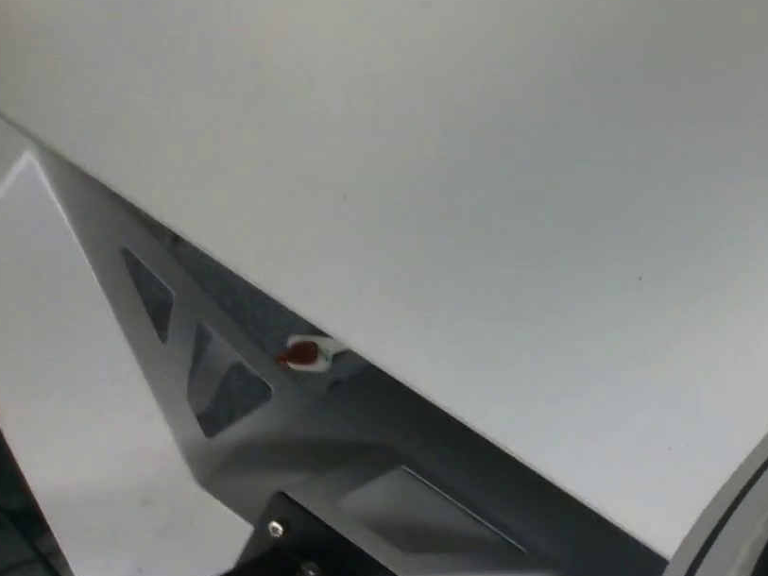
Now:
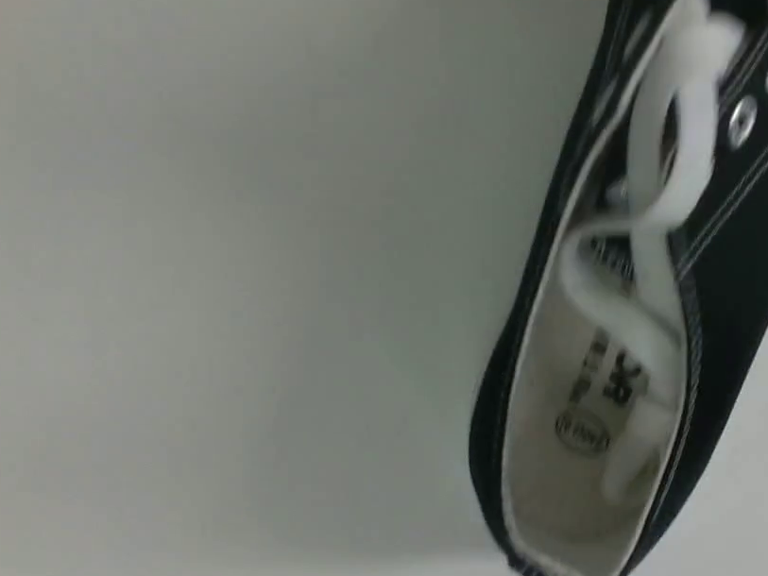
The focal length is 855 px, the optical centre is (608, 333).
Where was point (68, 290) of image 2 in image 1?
[580, 169]
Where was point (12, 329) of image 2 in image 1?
[537, 193]
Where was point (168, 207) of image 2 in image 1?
[663, 114]
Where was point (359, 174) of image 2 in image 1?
out of view
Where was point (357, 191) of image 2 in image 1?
out of view
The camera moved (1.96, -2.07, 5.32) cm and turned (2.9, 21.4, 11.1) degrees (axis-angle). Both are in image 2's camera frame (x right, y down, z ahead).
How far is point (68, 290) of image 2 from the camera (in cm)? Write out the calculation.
In image 1: (580, 169)
Lens distortion: small
Without the rotation = (580, 169) rotated by (-2.9, -21.4, -11.1) degrees = (213, 243)
Parallax in x = 213 - 68 = 145 px
Pixels from centre = 213 - 608 = -395 px
Depth = (focal length * move right - pixels from centre * move ahead) / parallax = (855 * 1.96 - (-395) * 5.32) / 145 = (1675.8 - (-2101.4)) / 145 = 3777.2 / 145 = 26.0 cm
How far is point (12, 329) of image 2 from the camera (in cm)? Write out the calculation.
In image 1: (537, 193)
Lens distortion: small
Without the rotation = (537, 193) rotated by (-2.9, -21.4, -11.1) degrees = (166, 275)
Parallax in x = 166 - 12 = 154 px
Pixels from centre = 166 - 608 = -442 px
Depth = (focal length * move right - pixels from centre * move ahead) / parallax = (855 * 1.96 - (-442) * 5.32) / 154 = (1675.8 - (-2351.44)) / 154 = 4027.24 / 154 = 26.2 cm
